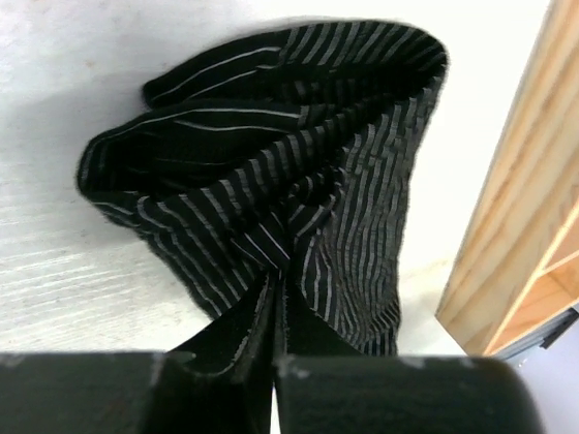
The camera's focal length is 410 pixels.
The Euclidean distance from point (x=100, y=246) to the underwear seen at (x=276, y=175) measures 6.4 centimetres.
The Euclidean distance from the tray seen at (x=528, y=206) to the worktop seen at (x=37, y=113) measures 22.0 centimetres.
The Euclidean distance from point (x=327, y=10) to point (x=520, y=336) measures 31.6 centimetres.
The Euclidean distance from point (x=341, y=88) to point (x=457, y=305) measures 23.1 centimetres.
